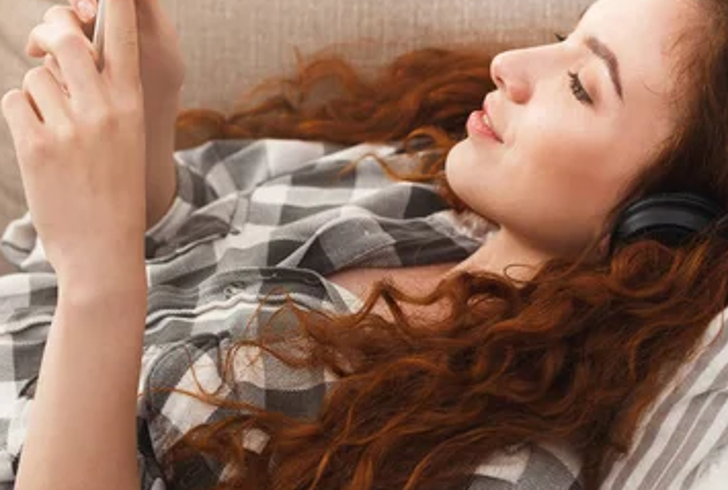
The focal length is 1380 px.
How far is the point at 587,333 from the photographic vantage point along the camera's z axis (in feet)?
3.80

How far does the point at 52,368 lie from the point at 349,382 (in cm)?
24

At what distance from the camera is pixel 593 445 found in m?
1.16

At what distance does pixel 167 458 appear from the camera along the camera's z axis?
1.15 m

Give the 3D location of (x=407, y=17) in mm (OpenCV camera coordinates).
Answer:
(47, -247, 1493)

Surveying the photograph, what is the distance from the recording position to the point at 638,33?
1227 millimetres

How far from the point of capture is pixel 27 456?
3.54ft

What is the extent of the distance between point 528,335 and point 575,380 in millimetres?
52

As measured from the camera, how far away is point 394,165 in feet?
4.93

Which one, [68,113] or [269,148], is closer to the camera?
[68,113]

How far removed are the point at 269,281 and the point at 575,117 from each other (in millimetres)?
324

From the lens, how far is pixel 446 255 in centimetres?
139

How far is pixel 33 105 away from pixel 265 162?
0.45 metres

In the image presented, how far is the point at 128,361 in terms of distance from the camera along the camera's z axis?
42.2 inches

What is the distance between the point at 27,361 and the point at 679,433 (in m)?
0.62

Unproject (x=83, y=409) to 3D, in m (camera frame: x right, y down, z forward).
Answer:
(-0.22, 0.13, 1.06)

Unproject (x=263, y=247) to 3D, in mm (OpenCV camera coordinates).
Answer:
(-100, 2, 1366)

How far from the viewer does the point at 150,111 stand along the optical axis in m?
1.36

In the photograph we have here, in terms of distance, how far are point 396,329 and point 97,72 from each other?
0.32 meters

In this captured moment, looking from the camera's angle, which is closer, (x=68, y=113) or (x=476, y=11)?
(x=68, y=113)
